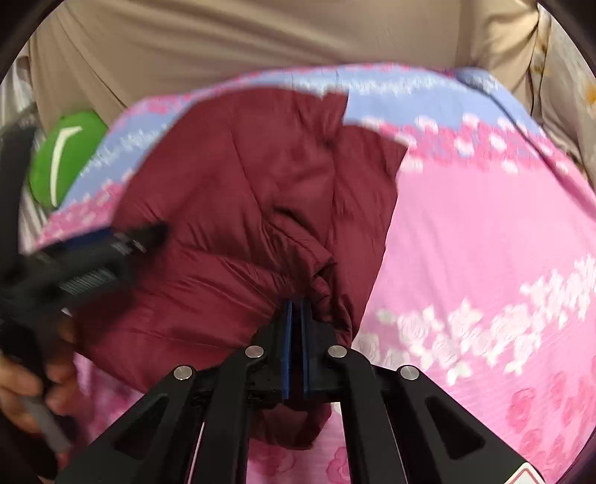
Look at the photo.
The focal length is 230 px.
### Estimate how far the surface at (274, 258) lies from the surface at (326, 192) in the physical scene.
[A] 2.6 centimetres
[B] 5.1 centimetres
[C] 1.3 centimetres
B

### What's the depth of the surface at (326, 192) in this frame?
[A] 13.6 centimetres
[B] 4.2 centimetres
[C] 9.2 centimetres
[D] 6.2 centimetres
A

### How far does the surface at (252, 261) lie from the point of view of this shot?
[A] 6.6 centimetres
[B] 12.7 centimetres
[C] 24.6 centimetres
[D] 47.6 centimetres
B

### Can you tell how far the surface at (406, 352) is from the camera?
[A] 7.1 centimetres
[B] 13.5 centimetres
B

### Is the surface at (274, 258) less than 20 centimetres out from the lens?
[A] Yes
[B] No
A

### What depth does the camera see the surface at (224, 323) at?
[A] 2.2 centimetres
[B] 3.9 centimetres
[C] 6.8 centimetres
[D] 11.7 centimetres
D

